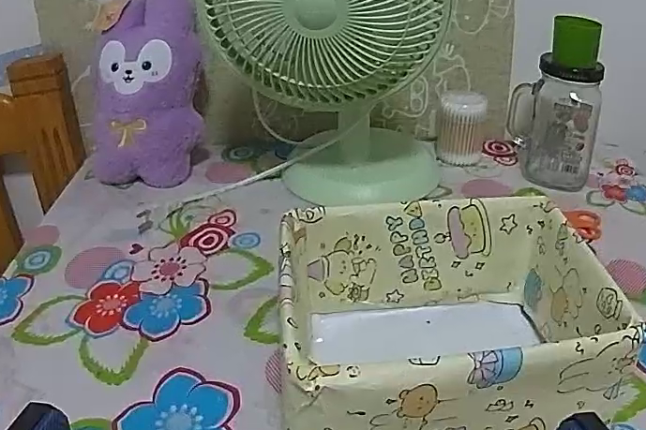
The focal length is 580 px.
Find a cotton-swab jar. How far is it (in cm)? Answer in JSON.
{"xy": [460, 111], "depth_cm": 62.6}
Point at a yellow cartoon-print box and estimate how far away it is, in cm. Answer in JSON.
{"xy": [372, 419], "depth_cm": 28.0}
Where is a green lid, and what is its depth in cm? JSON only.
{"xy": [575, 35], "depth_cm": 51.4}
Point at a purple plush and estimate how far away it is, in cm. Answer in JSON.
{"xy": [148, 127], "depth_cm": 60.7}
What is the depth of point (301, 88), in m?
0.498
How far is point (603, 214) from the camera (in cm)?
55.6
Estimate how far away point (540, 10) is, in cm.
63.1
